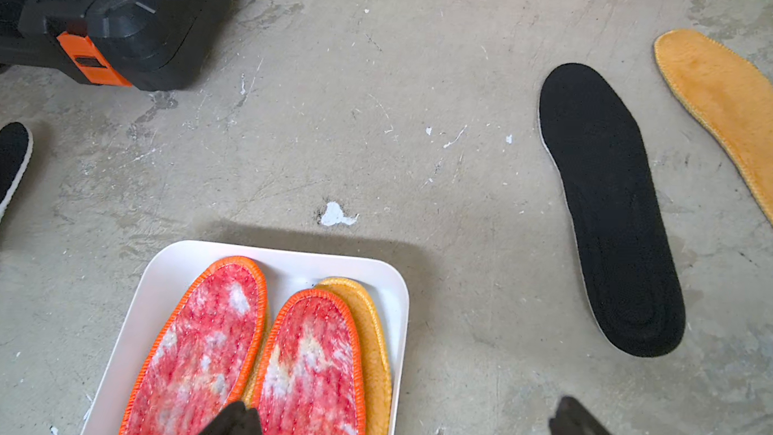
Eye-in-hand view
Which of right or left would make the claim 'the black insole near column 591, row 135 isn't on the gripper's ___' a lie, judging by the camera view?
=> right
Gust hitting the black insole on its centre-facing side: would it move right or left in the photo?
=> right
